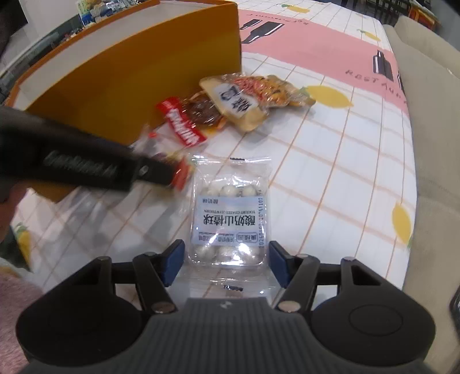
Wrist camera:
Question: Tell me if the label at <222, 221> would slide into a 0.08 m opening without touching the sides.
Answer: Yes.

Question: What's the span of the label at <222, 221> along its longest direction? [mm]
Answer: Probably 57 mm.

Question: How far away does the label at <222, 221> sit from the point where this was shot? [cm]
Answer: I'd say 16.6 cm.

